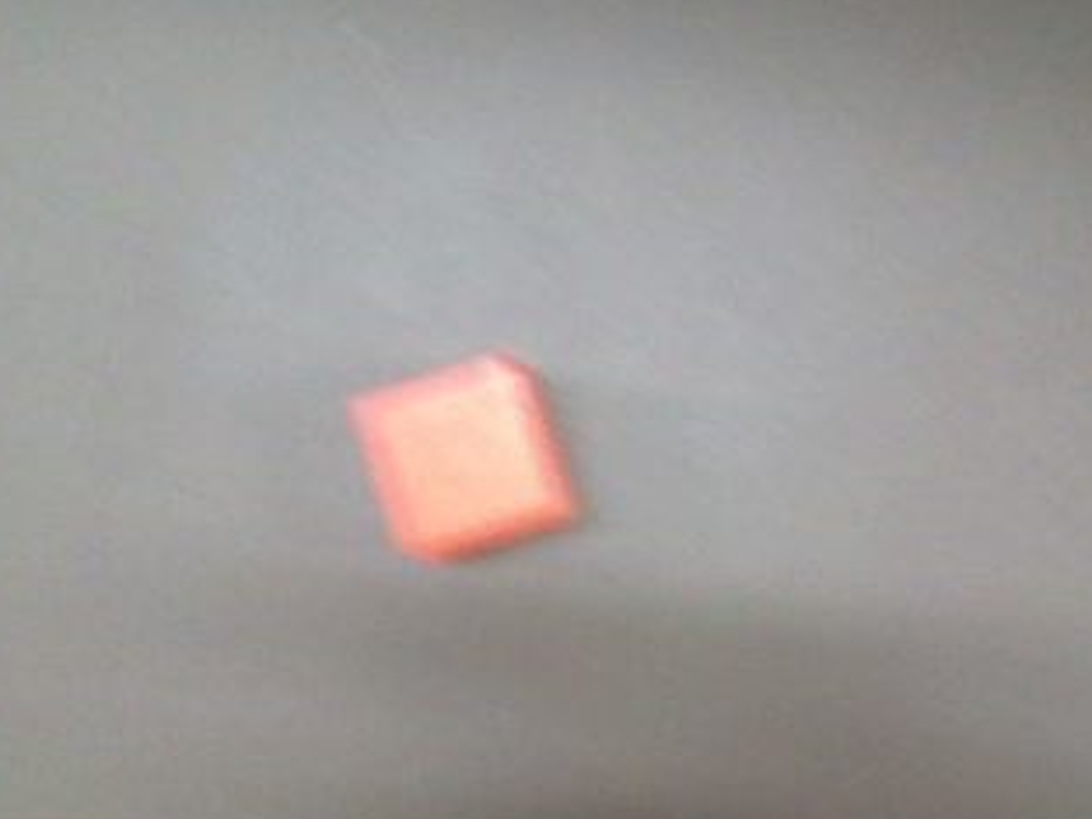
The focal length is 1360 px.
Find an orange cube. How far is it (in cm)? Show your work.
Location: (463, 460)
Edges: (376, 490), (555, 430)
Apparent size = sqrt((555 - 376)^2 + (490 - 430)^2) = 189 px
Real size: about 5.7 cm
Depth = focal length * real size / apparent size = 1360 * 5.7 / 189 = 41.0 cm
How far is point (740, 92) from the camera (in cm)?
44.2
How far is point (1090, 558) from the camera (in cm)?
46.2
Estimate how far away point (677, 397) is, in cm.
45.2
